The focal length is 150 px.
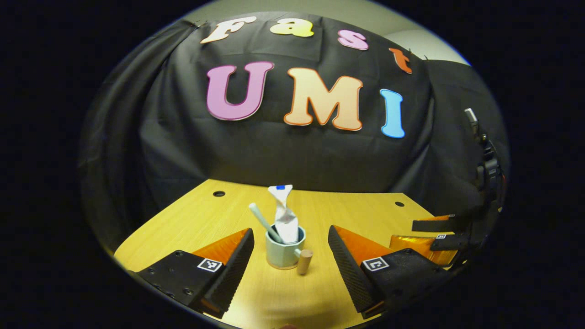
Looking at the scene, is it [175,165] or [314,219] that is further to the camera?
[175,165]

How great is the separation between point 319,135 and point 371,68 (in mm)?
510

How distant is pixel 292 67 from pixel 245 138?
0.402 m

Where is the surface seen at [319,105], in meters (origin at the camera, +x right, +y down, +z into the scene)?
(0.112, -0.290, 0.553)

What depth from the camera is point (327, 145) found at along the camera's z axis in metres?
0.620

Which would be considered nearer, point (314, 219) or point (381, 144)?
point (314, 219)

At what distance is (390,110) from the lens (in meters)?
0.561

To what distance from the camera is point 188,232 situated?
0.955 feet

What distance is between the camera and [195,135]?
545 mm

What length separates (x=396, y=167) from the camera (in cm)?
67.2

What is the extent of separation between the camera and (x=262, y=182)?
0.669 meters

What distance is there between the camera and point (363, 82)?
1.700 ft

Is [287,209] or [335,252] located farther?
[287,209]

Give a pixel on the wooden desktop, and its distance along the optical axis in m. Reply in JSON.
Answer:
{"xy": [356, 210], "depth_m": 0.515}

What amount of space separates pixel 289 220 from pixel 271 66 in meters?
0.630

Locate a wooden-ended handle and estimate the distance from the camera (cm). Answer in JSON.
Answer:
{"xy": [304, 262], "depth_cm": 20.2}

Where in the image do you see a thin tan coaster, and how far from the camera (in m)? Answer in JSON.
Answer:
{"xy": [279, 268], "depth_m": 0.243}

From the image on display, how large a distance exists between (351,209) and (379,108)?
21.36 inches

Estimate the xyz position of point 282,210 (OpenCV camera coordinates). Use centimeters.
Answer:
(-1.9, 9.3, 26.0)

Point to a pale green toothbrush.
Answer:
(264, 222)

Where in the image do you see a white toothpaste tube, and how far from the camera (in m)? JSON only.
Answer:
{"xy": [284, 214], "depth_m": 0.260}

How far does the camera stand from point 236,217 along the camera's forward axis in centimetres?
41.8
